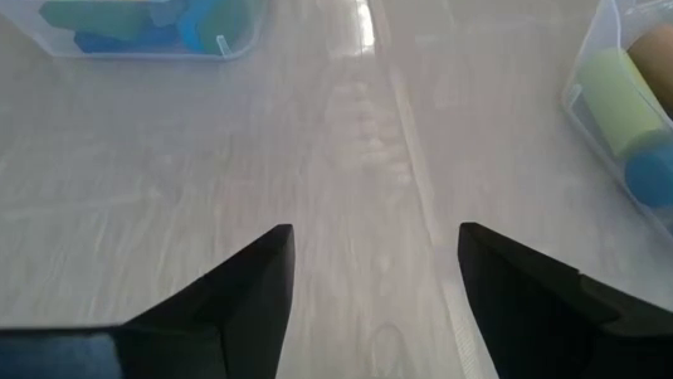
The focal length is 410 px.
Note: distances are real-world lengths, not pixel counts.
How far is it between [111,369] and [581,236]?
0.245 meters

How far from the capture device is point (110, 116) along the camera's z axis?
0.950 ft

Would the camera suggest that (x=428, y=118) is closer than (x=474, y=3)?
Yes

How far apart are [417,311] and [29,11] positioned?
31.9cm

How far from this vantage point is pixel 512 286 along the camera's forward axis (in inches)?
3.11

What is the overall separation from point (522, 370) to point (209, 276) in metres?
0.061

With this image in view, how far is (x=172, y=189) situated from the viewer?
0.845ft

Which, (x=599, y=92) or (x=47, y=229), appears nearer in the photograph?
(x=599, y=92)

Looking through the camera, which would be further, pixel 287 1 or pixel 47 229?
pixel 287 1

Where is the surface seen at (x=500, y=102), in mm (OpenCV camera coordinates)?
(109, -58, 272)

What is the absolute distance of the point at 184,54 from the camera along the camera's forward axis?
30.5 centimetres

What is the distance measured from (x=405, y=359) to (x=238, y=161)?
153 millimetres

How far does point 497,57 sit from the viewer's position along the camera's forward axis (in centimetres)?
29.0

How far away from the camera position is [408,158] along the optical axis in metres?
0.256

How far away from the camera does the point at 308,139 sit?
0.268 metres

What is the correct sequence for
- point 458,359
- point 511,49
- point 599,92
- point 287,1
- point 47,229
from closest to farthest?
point 458,359, point 599,92, point 47,229, point 511,49, point 287,1

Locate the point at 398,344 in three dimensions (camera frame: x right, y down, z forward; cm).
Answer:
(3.1, 7.7, 20.6)

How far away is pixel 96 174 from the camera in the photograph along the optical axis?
0.267 m

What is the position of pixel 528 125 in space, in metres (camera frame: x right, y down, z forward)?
(0.124, -0.041, 0.262)

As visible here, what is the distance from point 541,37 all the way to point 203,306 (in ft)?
1.039

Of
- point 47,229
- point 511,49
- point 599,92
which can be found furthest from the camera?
point 511,49

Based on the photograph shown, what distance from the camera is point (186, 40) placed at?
0.957ft

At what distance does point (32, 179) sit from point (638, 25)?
40.0 cm
